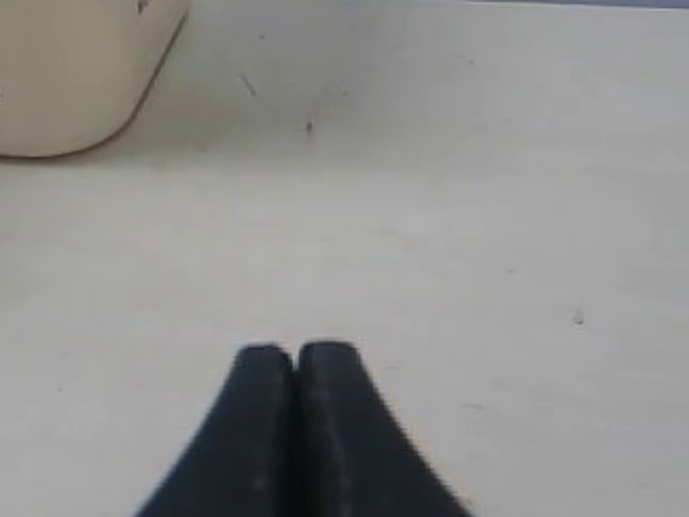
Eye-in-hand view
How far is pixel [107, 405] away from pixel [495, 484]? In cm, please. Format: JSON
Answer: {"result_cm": 13.6}
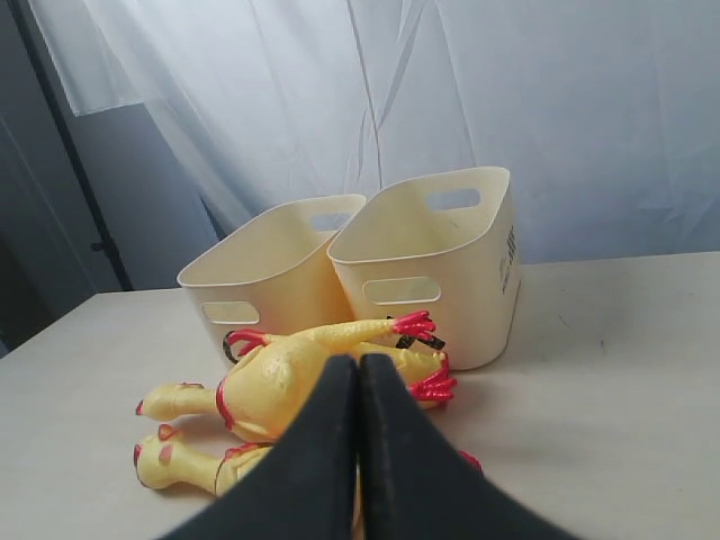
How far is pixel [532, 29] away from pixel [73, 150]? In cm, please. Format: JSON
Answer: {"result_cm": 92.0}
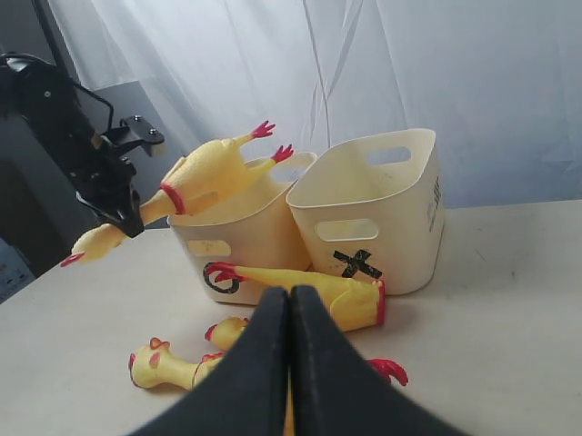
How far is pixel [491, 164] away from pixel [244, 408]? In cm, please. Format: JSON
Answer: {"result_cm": 82.0}
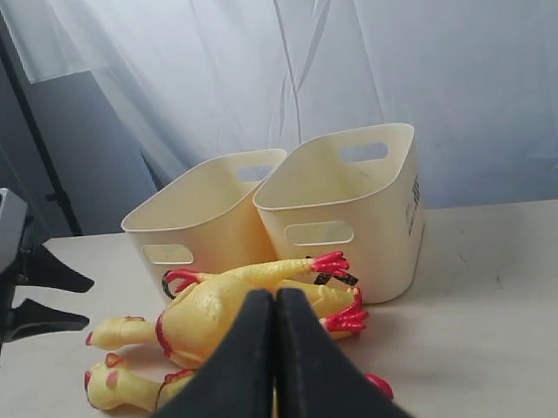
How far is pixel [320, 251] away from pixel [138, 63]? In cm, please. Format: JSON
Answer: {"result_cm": 68.1}
